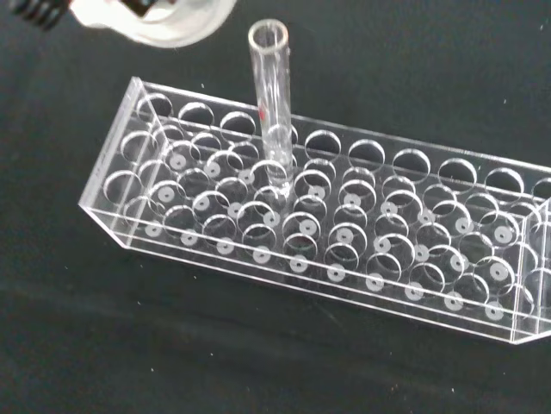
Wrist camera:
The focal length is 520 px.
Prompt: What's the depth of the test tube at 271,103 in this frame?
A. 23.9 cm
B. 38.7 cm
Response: A

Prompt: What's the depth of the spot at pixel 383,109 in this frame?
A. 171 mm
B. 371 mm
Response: B

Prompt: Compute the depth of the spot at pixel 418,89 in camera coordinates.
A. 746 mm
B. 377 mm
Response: B

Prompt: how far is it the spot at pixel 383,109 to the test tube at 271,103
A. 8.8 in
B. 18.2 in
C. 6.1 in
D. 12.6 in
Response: C

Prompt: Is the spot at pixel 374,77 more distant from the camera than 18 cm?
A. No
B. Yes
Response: B

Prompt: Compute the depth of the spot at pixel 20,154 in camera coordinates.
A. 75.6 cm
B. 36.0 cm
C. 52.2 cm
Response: B

